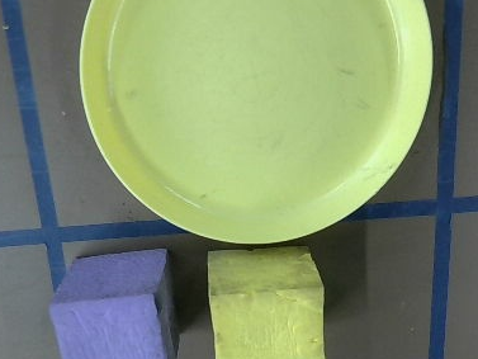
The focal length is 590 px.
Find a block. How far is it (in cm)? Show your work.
Pixel: (266, 292)
Edge pixels: (213, 320), (322, 314)
Size in pixels = √((322 − 213)² + (320 − 314)²) = 109 px
Physical size ≈ 5.8 cm
Depth = focal length × physical size ÷ size in pixels = 590 × 5.8 ÷ 109 = 31.4 cm
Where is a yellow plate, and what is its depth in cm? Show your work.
Pixel: (255, 57)
Edge pixels: (81, 81), (429, 81)
Size in pixels = 429 − 81 = 348 px
Physical size ≈ 18.5 cm
Depth = focal length × physical size ÷ size in pixels = 590 × 18.5 ÷ 348 = 31.4 cm
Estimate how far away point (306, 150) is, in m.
0.34
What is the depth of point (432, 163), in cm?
34.6
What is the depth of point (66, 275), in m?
0.34
